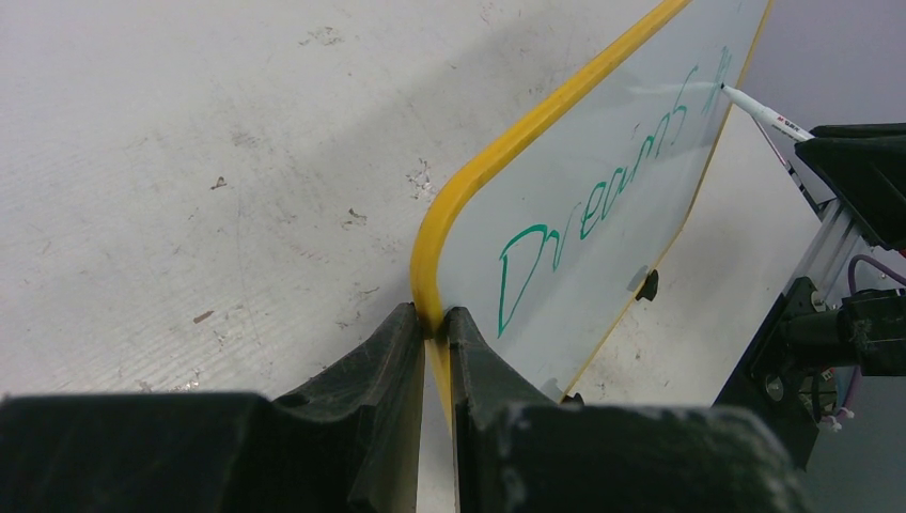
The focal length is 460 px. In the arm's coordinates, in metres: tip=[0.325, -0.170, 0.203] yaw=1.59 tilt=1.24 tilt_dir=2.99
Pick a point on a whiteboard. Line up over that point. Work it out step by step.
Whiteboard: at (555, 219)
Going straight down, the gripper lands at: (434, 314)
Offset right in the image ≈ 0.056 m
Offset up in the image ≈ 0.046 m
Image right, in the arm's axes = (cos(yaw), sin(yaw)) = (cos(1.59), sin(1.59)) = (-0.019, 1.000)
Image up, in the arm's axes = (-sin(yaw), cos(yaw)) = (-1.000, -0.019)
Move = offset right × image right + offset up × image up = 0.056 × (-0.019, 1.000) + 0.046 × (-1.000, -0.019) = (-0.047, 0.055) m
New position = tip + move = (0.325, -0.170) + (-0.047, 0.055) = (0.278, -0.115) m
Length of the move = √((-0.047)² + 0.055²) = 0.072 m
Already lined up (within 0.02 m)? 0.072 ≥ 0.02, so no
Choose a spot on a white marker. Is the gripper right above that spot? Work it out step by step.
White marker: at (765, 117)
Going straight down, the gripper lands at: (434, 314)
Offset right in the image ≈ 0.243 m
Offset up in the image ≈ 0.159 m
Image right, in the arm's axes = (cos(yaw), sin(yaw)) = (cos(1.59), sin(1.59)) = (-0.019, 1.000)
Image up, in the arm's axes = (-sin(yaw), cos(yaw)) = (-1.000, -0.019)
Move = offset right × image right + offset up × image up = 0.243 × (-0.019, 1.000) + 0.159 × (-1.000, -0.019) = (-0.164, 0.240) m
New position = tip + move = (0.325, -0.170) + (-0.164, 0.240) = (0.161, 0.070) m
Length of the move = √((-0.164)² + 0.240²) = 0.291 m
Lined up (within 0.02 m)? 0.291 ≥ 0.02, so no
